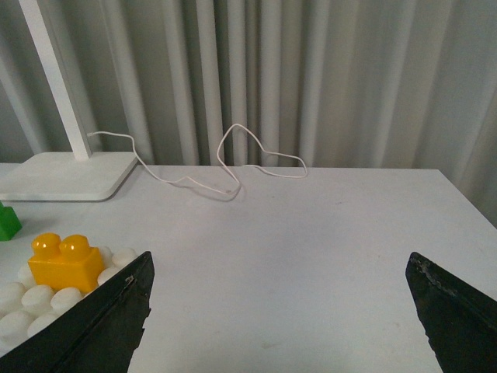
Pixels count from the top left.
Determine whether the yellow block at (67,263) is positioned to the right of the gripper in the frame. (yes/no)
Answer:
no
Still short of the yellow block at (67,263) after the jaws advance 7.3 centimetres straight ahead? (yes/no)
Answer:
yes
